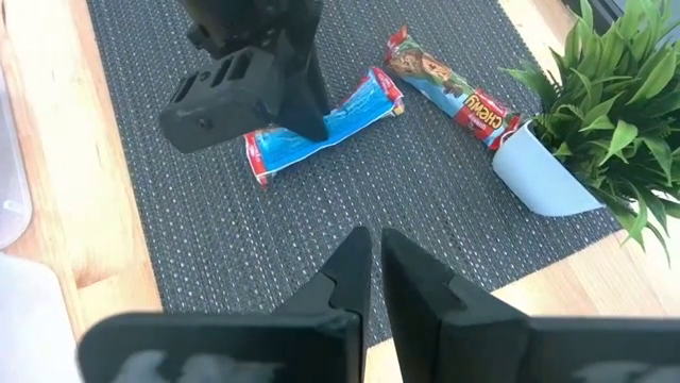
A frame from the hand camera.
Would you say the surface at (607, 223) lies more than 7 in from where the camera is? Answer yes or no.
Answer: Yes
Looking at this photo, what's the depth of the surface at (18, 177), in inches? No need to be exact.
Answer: 10
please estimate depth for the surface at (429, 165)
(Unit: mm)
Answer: 276
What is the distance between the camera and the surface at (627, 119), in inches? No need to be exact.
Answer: 6
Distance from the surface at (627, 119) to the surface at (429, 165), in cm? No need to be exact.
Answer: 13
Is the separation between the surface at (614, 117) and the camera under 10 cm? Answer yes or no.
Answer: No
